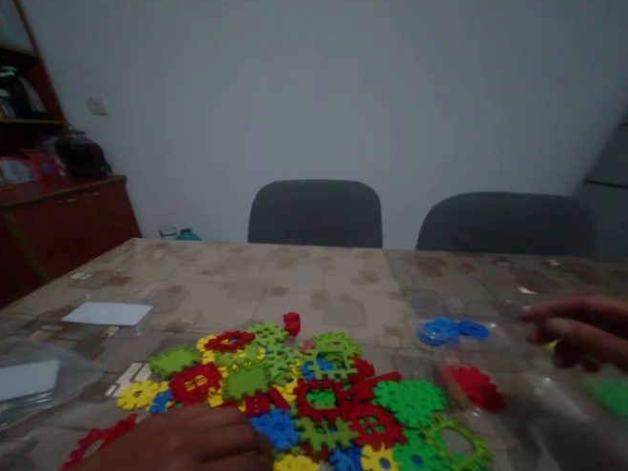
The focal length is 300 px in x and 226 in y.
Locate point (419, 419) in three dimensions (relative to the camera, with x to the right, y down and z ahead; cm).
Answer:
(10.0, 23.3, 26.7)

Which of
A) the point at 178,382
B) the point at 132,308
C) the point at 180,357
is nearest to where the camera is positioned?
the point at 178,382

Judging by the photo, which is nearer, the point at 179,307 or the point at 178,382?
the point at 178,382

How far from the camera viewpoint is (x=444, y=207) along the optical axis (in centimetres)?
80.9

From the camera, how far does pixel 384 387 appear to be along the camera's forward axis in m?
0.303

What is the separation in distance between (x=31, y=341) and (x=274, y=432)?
357 millimetres

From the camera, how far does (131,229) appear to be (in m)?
1.664

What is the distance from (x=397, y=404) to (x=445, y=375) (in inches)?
3.17

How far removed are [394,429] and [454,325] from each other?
0.746 ft

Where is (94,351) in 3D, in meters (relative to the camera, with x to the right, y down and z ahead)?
(-0.277, 0.193, 0.334)

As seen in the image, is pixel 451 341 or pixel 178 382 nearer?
pixel 178 382

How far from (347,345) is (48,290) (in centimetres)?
53.3

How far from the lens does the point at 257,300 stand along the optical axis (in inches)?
19.17

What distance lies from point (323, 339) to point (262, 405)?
126 millimetres

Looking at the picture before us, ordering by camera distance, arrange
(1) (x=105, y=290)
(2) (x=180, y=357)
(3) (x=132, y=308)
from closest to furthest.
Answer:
(2) (x=180, y=357) → (3) (x=132, y=308) → (1) (x=105, y=290)

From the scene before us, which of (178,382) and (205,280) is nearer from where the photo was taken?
(178,382)

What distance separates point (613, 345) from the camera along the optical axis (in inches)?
7.51

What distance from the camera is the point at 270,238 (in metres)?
0.866

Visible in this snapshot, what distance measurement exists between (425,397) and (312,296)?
256 millimetres

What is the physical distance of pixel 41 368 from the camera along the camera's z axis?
297 mm

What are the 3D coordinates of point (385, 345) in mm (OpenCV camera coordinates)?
(95, 196, 388)

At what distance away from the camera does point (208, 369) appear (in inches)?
12.31

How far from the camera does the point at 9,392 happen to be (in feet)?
0.868
